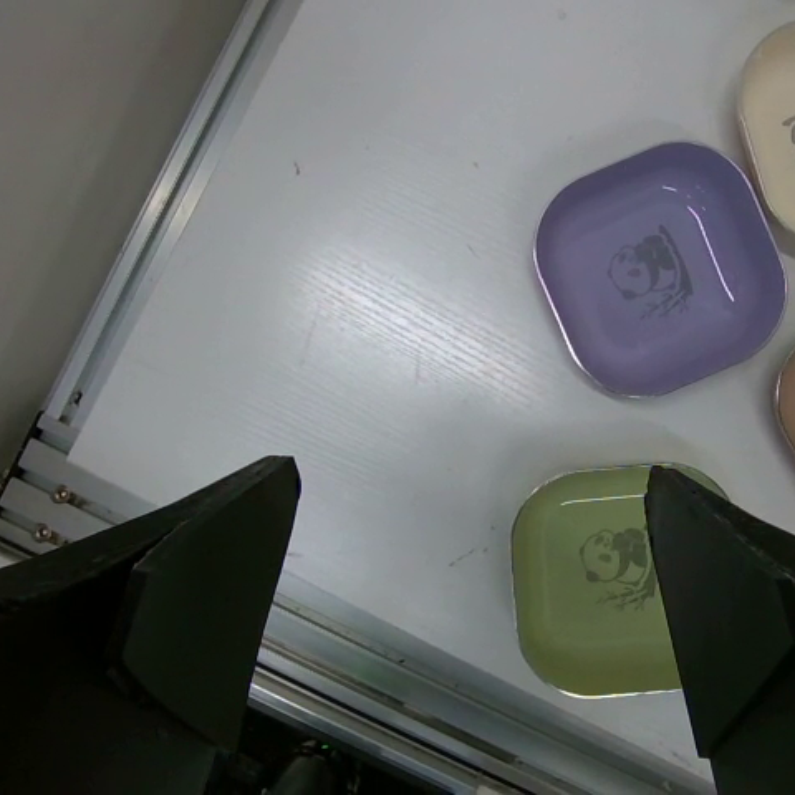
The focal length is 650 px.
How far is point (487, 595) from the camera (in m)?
0.431
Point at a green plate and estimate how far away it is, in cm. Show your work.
Pixel: (590, 621)
Edge pixels: (571, 474), (604, 694)
Size in the image = √((604 - 571)² + (694 - 474)²) = 222 px
True size ≈ 13.8 cm
Distance from the camera = focal length · true size / size in the image = 650 · 13.8 / 222 = 40.4 cm
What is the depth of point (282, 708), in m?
0.426
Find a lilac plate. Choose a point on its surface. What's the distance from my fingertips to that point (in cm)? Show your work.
Where the fingertips would meet: pixel (466, 476), depth ≈ 14.9 cm
Lilac plate: pixel (656, 260), depth ≈ 43.0 cm
Forward = object depth - fingertip depth = 43.0 - 14.9 = 28.1 cm
Right of the fingertips ≈ 11.4 cm
Down from the fingertips ≈ -11.1 cm
Total distance = √(forward² + right² + down²) = √(28.1² + 11.4² + (-11.1)²) = 32.3 cm
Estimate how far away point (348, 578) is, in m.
0.428
